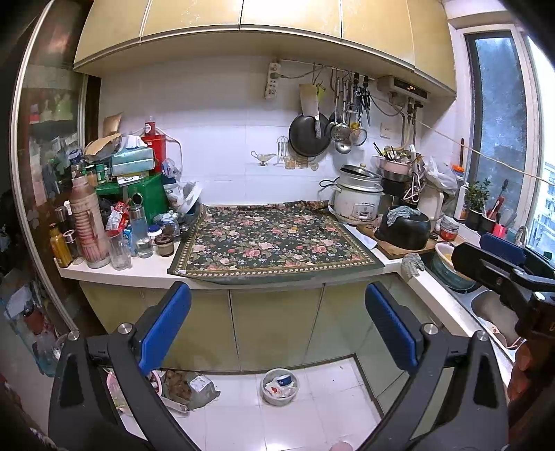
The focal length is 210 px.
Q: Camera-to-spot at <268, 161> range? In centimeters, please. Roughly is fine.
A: About 107 cm.
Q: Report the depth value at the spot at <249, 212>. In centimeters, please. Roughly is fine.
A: It's 113 cm away.
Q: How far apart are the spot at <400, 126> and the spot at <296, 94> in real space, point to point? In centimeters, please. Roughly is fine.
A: The distance is about 69 cm.
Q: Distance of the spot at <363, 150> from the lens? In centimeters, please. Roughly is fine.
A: Approximately 112 cm.
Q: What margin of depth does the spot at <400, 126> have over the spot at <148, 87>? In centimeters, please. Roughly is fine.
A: Around 30 cm, I think.
